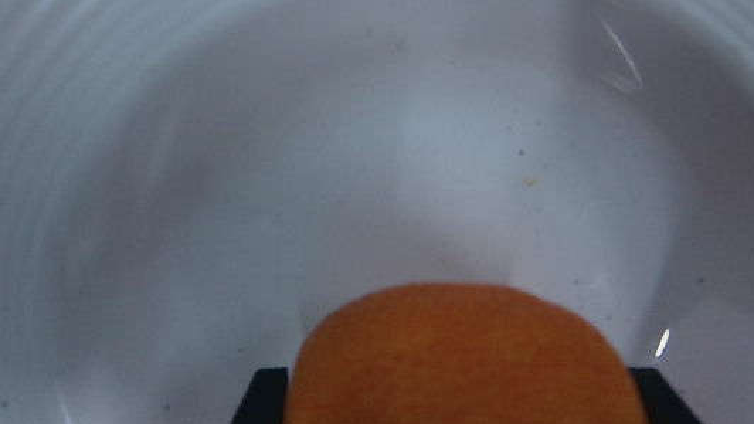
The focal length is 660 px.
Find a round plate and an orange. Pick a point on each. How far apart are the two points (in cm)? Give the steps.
Round plate: at (291, 65), depth ≈ 13.1 cm
Orange: at (445, 390), depth ≈ 11.8 cm
Offset across the image ≈ 6.7 cm
Depth offset = 13.1 - 11.8 = 1.3 cm
Straight-line distance = √(offset across the image² + depth offset²) = √(6.7² + 1.3²) = 6.8 cm
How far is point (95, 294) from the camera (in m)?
0.136
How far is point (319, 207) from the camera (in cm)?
15.3
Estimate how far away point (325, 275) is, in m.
0.158
